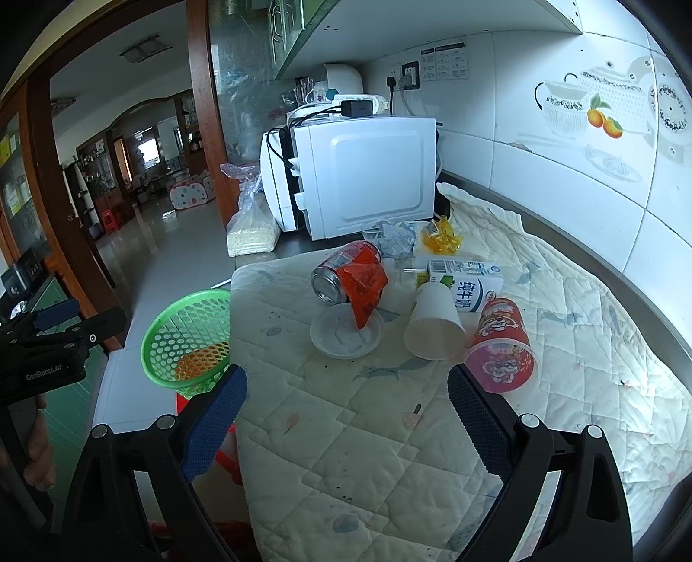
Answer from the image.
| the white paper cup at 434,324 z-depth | 279 mm. |
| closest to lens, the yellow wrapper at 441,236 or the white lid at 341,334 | The white lid. |
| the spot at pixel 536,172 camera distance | 344 mm. |
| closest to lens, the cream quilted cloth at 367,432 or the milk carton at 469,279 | The cream quilted cloth. |
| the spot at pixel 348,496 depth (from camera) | 195 mm. |
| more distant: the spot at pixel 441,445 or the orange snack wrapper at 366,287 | The orange snack wrapper at 366,287. |
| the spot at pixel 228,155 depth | 1050 mm. |
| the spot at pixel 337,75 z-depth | 659 mm. |
